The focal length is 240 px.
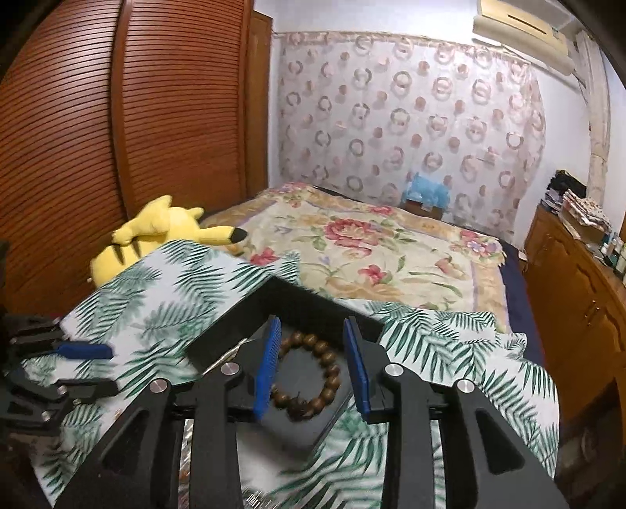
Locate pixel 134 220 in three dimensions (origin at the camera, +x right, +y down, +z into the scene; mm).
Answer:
(-522, -128, 563)

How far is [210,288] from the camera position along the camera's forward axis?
31.6 centimetres

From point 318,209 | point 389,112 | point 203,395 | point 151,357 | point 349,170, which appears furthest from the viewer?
point 349,170

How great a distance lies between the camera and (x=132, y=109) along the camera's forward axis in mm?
569

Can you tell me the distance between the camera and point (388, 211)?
126.9 centimetres

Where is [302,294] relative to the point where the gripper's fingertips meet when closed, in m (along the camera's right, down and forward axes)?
(-0.010, -0.007, 0.109)

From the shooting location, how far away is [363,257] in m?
0.910

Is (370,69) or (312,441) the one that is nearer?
(312,441)

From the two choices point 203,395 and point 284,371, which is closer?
point 203,395

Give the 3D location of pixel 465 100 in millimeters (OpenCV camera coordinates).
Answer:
(1147, -1225, 1211)

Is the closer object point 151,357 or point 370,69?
point 151,357

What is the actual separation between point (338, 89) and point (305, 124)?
446 mm

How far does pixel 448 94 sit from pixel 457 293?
5.087 ft

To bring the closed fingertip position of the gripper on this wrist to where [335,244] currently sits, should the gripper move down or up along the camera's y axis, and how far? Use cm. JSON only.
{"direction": "up", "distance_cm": 11.9}

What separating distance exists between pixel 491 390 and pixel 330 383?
0.607 ft

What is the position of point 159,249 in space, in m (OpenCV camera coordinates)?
(-0.290, -0.029, 0.395)

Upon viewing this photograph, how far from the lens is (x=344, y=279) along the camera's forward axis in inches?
30.76

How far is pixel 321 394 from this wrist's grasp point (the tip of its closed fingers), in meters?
0.101

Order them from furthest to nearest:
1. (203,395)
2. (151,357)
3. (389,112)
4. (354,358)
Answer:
(389,112), (151,357), (354,358), (203,395)

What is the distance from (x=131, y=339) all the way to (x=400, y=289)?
0.745m

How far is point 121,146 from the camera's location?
0.598 metres

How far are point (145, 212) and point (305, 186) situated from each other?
1.026m

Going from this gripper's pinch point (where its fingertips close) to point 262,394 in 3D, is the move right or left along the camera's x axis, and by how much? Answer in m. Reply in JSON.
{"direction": "left", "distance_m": 0.017}

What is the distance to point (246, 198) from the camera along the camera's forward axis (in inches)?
54.04

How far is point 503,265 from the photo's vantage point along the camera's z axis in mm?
898

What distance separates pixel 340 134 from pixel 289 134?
0.512m

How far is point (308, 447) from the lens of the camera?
15.8 centimetres
